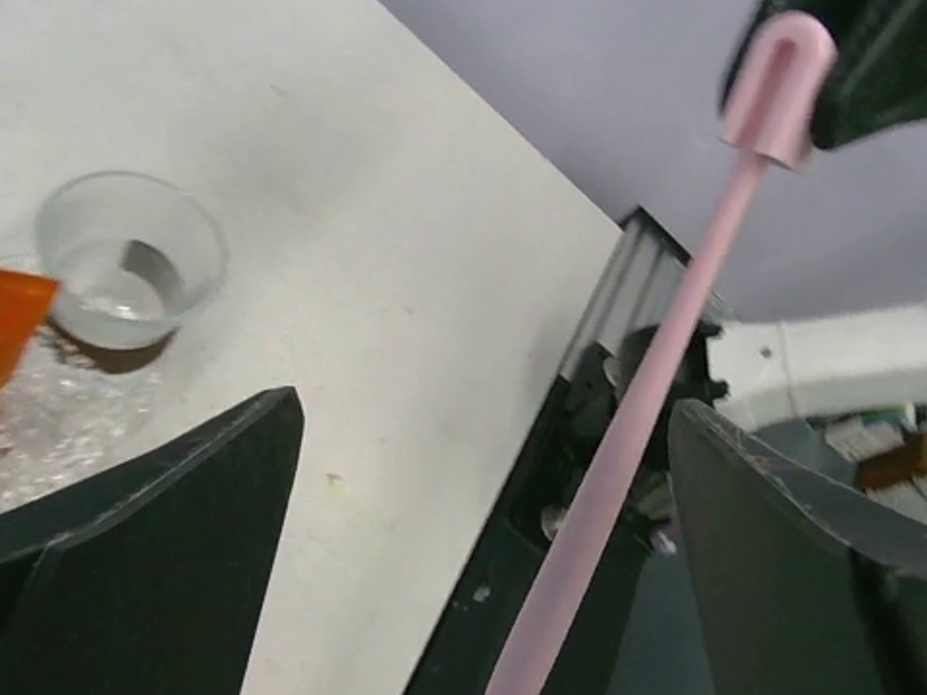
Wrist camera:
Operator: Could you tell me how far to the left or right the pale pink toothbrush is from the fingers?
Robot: Right 2.4 inches
